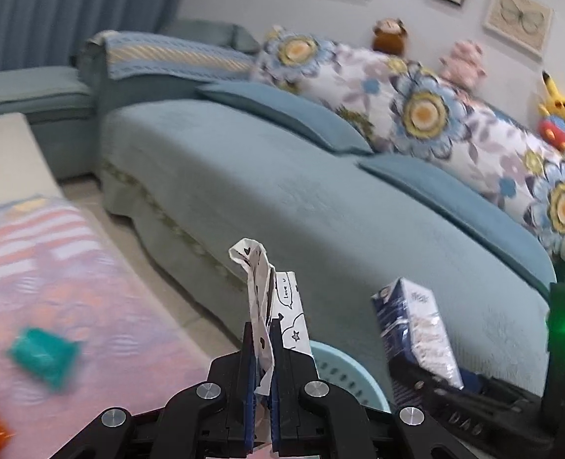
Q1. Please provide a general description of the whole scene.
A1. The photo shows a living room with a long, fabric-covered sofa, patterned cushions and several plush toys behind it. In the foreground, black robotic grippers are positioned near a table with a patterned covering, and small items are visible around them.

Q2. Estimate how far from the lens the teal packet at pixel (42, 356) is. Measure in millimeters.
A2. 151 mm

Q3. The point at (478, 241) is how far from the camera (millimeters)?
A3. 647 mm

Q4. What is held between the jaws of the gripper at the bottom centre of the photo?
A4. A crumpled white item with black printed drawings

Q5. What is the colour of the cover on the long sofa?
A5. The sofa cover is a muted blue-grey.

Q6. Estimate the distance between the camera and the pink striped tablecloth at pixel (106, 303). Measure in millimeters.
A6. 240 mm

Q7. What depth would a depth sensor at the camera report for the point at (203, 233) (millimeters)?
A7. 667 mm

